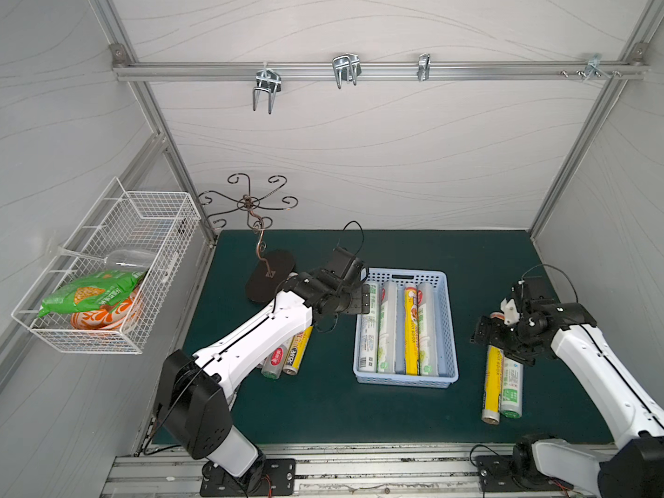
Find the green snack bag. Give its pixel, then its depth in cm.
(105, 291), 55.4 cm
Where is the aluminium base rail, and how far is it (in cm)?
(318, 479), 75.6 cm
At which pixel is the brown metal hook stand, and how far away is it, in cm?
(266, 197), 88.2 cm
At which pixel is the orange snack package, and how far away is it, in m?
(110, 317), 0.636 m
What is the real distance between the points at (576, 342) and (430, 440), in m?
0.443
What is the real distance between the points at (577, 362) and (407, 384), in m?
0.436
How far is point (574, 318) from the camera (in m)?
0.558
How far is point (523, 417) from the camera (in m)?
0.819
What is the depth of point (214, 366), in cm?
44.8
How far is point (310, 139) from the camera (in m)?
0.982
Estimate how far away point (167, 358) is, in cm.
44.5
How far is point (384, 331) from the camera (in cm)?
93.5
